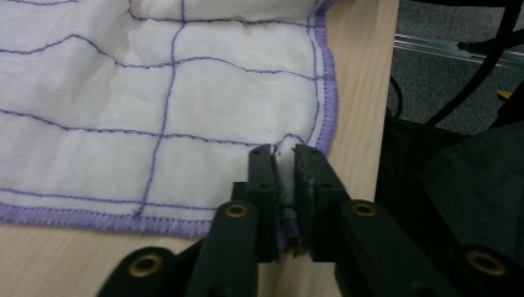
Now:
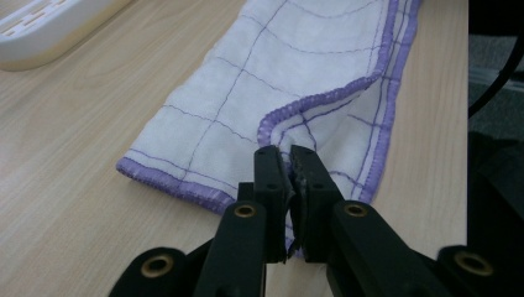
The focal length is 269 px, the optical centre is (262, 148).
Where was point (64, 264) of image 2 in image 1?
out of view
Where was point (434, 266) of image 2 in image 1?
on the gripper
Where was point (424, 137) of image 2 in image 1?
hidden
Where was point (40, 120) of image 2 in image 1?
out of view
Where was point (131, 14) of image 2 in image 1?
out of view
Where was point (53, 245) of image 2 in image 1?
out of view
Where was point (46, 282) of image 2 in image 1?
out of view
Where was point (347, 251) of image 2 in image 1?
on the gripper
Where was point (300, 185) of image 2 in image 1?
on the gripper
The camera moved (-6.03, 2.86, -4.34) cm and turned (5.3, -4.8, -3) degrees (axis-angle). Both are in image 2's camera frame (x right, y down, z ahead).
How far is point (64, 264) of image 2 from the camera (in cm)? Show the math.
Match in image 1: out of view, so can't triangulate
Depth ≈ 12.5 cm
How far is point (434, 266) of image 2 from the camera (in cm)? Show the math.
Match in image 1: it moves with the camera, so can't triangulate
Depth ≈ 5.7 cm
